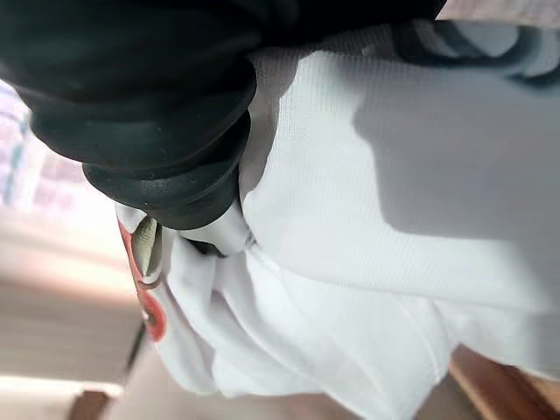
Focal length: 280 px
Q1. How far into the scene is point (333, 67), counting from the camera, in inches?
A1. 2.4 inches.

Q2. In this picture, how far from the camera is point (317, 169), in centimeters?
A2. 6.9 centimeters.

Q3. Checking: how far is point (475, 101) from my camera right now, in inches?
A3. 2.6 inches.

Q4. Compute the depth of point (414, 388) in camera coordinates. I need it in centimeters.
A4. 11.2 centimeters.

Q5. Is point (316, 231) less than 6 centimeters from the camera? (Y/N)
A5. N.

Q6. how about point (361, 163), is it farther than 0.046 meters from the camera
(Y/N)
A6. Y.

